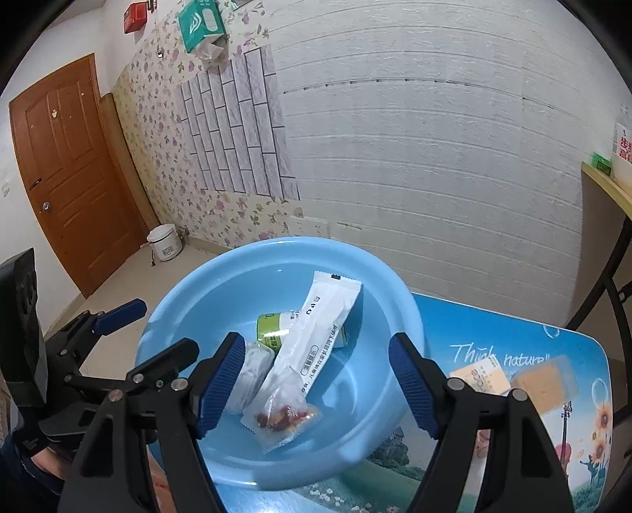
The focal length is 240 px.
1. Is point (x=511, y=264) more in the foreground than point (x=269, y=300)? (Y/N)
N.
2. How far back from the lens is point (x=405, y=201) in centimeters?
~65.8 cm.
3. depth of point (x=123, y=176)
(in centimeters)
~143.5 cm.
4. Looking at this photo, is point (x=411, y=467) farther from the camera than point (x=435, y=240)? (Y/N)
N.
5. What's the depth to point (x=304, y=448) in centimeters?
~17.4 cm.
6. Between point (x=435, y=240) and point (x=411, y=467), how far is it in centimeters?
~65.6 cm.
